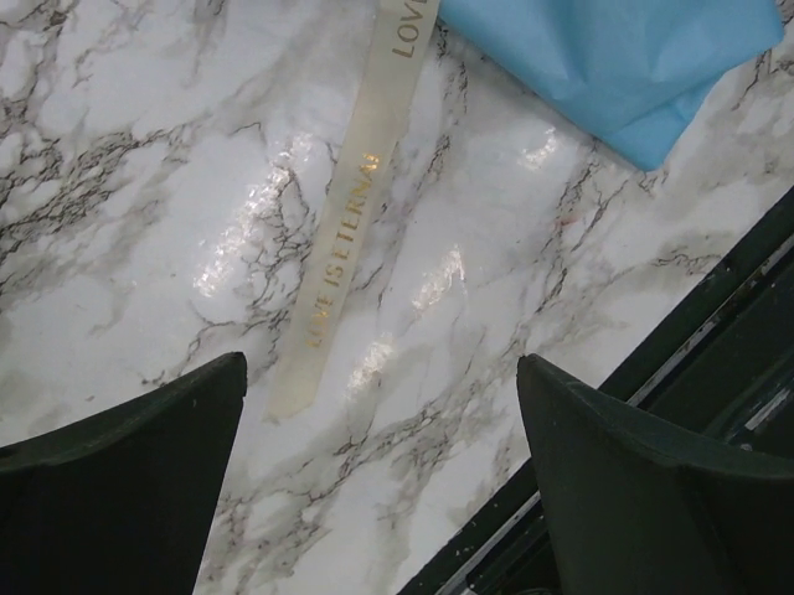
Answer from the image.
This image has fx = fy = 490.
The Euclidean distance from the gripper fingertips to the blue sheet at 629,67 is 174 mm.
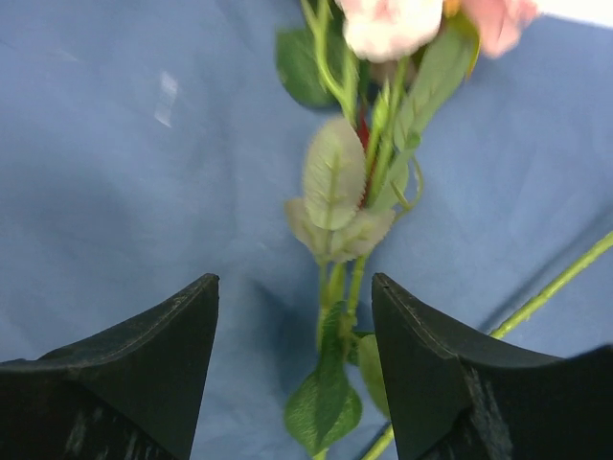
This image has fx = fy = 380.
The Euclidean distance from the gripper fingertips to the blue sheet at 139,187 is 90 mm.
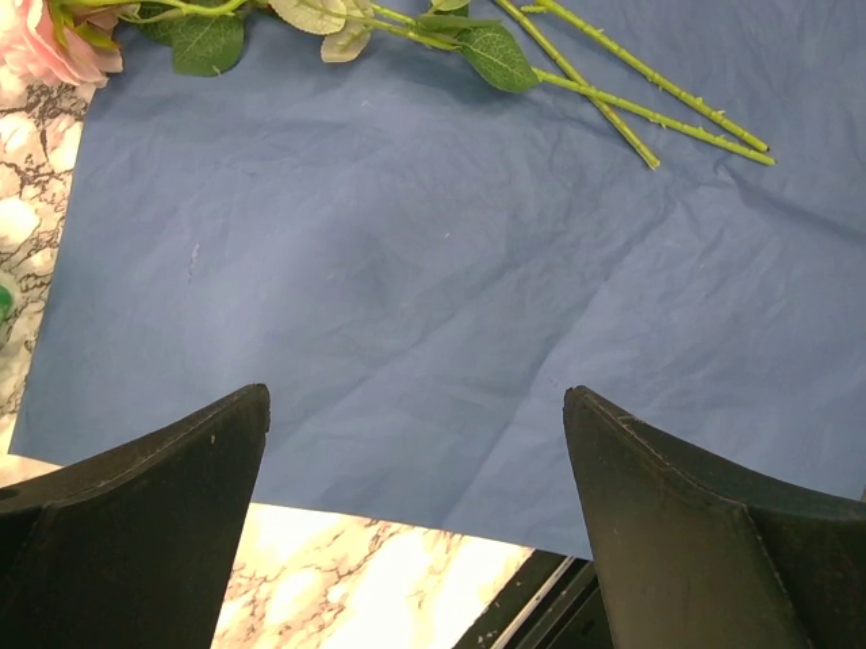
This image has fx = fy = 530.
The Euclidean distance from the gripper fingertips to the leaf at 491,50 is 215 mm.
